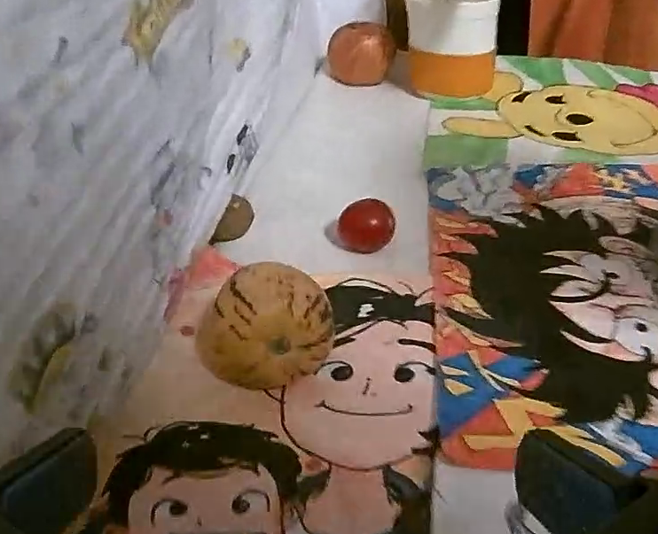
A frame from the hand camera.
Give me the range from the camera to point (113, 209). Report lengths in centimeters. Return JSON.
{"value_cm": 21.1}
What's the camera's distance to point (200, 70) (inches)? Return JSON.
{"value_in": 10.8}
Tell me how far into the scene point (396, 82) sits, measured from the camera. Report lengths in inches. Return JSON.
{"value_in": 23.6}
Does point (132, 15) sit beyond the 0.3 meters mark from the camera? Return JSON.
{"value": false}
